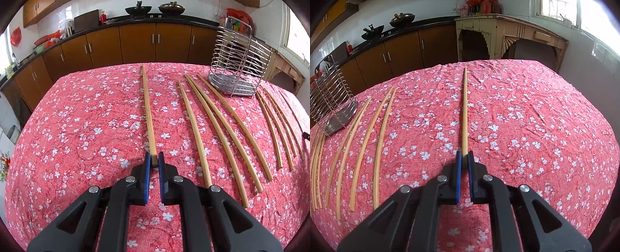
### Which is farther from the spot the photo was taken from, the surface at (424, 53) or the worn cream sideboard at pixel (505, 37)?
surface at (424, 53)

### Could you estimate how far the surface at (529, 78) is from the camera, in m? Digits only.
0.256

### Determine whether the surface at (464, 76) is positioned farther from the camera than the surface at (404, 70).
no

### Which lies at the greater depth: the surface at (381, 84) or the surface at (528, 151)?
surface at (381, 84)

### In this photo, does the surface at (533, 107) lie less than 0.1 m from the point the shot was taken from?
no

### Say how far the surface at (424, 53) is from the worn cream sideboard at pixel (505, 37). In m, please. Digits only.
0.892

